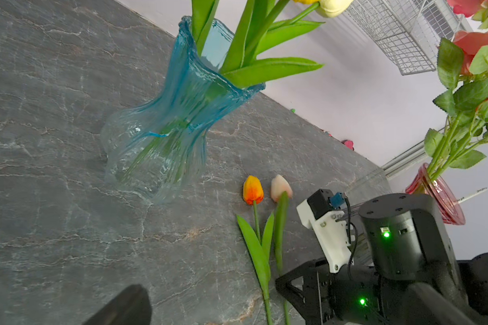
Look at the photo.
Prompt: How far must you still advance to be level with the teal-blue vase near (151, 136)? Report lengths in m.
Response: Around 0.18 m to go.

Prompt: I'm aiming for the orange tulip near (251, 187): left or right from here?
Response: I'm going with left.

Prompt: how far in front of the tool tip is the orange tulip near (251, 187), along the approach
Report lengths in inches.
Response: About 11 in, forward only.

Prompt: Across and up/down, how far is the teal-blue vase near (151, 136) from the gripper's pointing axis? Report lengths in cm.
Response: It's 12 cm left and 2 cm down in the gripper's frame.

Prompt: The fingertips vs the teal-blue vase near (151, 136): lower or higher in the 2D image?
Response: The fingertips are lower in the 2D image.

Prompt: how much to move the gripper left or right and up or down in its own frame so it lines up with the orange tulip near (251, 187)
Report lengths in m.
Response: In the end effector's frame, pointing the fingers straight at the orange tulip near (251, 187) calls for a shift of 0.03 m left and 0.15 m down.

